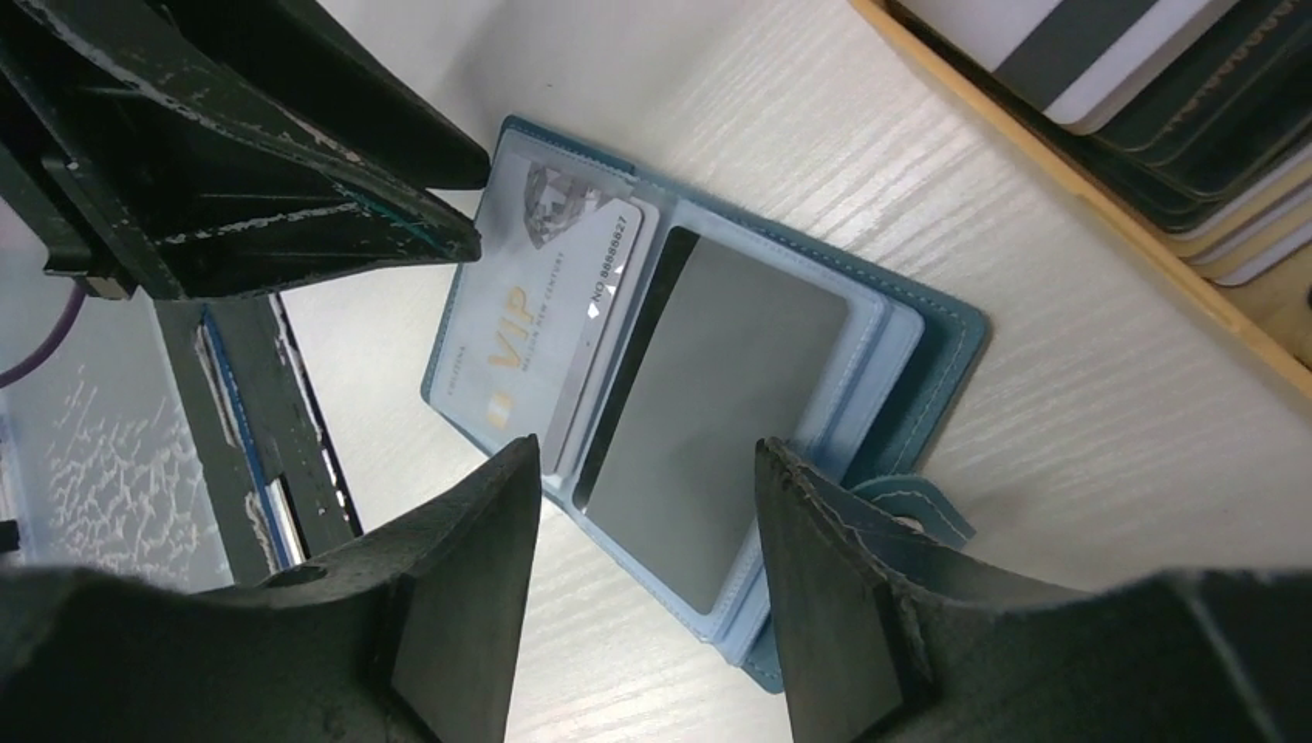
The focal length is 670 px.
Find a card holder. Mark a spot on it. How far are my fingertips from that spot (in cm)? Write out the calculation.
Where the fingertips would meet: at (645, 449), depth ≈ 15.0 cm
Card holder: at (876, 341), depth ≈ 14.2 cm
Ahead = object depth - fingertip depth = 14.2 - 15.0 = -0.8 cm
Right of the fingertips ≈ 4.9 cm
Down from the fingertips ≈ -2.4 cm
Distance = √(ahead² + right² + down²) = √((-0.8)² + 4.9² + (-2.4)²) = 5.5 cm
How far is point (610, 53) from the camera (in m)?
0.192
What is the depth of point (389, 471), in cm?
26.6
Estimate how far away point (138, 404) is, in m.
0.412
